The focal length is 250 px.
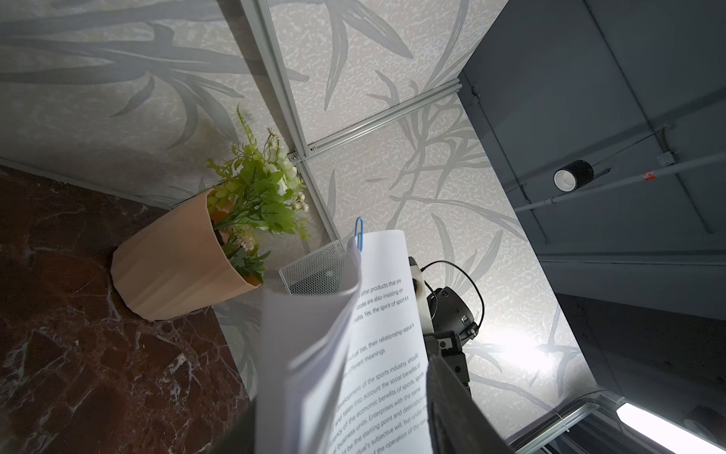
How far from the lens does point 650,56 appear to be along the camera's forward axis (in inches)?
74.72

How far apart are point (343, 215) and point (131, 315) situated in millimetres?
526

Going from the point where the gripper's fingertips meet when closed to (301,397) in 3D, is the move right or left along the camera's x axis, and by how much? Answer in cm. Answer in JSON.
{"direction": "left", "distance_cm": 2.9}

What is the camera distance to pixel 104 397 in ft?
1.100

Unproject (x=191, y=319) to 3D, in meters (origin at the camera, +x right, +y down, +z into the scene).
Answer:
(-0.379, 0.196, 0.566)

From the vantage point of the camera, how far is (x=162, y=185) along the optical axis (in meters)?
0.608

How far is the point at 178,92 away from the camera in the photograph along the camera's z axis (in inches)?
16.12

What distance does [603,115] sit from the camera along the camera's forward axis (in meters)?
2.286

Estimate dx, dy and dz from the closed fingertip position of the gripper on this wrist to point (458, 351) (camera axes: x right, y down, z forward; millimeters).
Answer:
(106, 79, 185)

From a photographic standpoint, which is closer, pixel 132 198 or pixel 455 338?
pixel 455 338

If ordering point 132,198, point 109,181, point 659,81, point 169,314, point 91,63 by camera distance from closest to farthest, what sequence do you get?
point 91,63 → point 169,314 → point 109,181 → point 132,198 → point 659,81

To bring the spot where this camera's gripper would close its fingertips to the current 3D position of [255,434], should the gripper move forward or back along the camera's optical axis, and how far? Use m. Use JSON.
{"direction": "back", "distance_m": 0.033}

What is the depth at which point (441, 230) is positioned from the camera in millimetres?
829

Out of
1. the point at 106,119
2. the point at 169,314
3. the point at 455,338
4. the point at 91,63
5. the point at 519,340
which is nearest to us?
the point at 455,338

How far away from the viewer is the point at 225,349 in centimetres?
64.6

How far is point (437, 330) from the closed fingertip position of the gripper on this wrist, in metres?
0.276

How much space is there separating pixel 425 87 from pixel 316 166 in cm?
41.9

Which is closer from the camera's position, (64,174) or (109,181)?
(64,174)

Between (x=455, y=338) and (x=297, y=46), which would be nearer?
(x=455, y=338)

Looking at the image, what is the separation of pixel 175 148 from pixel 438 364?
630mm

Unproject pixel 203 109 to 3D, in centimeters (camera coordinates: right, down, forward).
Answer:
(-29.1, -19.9, 46.7)

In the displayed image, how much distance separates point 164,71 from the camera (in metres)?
0.367

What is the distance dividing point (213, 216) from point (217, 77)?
0.232 m

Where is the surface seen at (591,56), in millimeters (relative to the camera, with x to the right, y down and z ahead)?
(1990, -1367, 2202)

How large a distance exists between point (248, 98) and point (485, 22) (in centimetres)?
60.0

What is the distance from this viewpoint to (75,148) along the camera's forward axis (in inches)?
15.92

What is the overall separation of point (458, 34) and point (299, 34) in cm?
43.1
